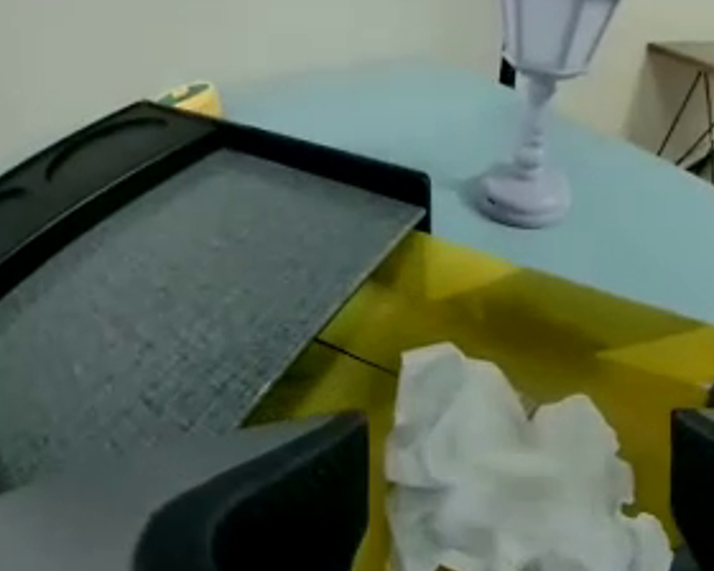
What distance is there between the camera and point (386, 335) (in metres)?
0.204

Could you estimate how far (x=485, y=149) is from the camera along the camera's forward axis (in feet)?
1.132

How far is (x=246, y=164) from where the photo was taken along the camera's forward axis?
23.0cm

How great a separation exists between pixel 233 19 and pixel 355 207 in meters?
0.477

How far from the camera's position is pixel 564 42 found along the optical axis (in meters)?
0.164

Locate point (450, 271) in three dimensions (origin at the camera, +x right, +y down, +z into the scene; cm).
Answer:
(4.4, -0.6, 18.6)

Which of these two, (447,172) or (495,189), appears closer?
(495,189)

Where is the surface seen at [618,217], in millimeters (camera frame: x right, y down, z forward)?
(199, -50, 247)

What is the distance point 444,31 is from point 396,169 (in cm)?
60.4

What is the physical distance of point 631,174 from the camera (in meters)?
0.285

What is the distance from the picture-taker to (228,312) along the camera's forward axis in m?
0.154

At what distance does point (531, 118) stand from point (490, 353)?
0.161 meters

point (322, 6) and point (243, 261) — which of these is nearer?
point (243, 261)

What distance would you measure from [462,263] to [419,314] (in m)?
0.041

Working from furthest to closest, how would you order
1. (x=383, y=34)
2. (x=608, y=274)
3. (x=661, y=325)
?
1. (x=383, y=34)
2. (x=608, y=274)
3. (x=661, y=325)

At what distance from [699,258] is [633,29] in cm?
102.4

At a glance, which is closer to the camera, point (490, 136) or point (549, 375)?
point (549, 375)

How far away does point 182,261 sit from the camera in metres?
0.179

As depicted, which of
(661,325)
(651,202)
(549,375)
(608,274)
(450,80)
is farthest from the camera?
(450,80)

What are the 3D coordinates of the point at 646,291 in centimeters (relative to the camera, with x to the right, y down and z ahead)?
(17.7, 1.0, 19.5)

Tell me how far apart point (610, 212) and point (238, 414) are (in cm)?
28.1

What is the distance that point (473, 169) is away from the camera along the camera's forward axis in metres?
0.320

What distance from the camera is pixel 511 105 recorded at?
1.384ft
